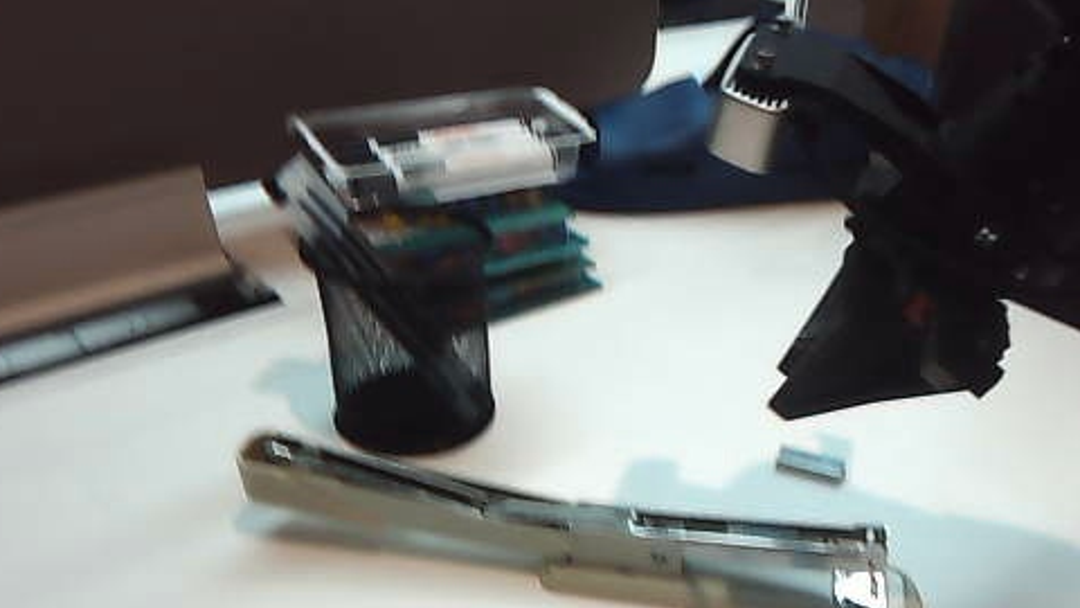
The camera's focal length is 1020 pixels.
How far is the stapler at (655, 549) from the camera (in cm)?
44.3
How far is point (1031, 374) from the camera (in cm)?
60.0
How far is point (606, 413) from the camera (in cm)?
54.9
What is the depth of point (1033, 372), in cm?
60.0
